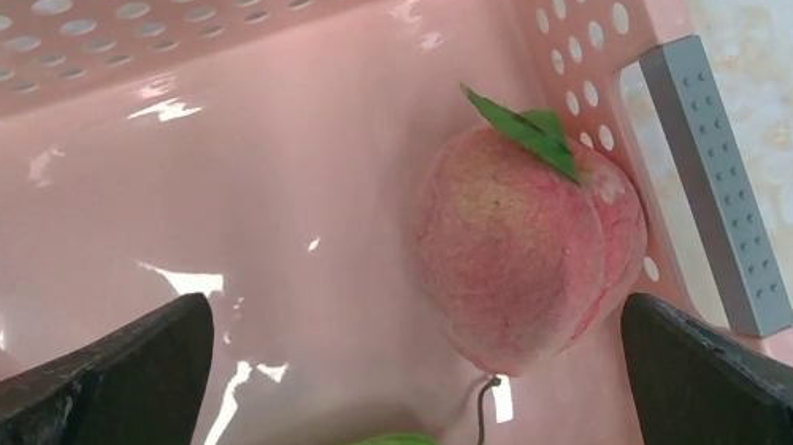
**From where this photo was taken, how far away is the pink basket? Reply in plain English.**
Approximately 9.2 in.

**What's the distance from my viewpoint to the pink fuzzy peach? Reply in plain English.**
Approximately 6.9 in.

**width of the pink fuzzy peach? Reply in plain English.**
Around 2.6 in across.

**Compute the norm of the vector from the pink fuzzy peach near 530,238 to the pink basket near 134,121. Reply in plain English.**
About 5.7 in, straight-line.

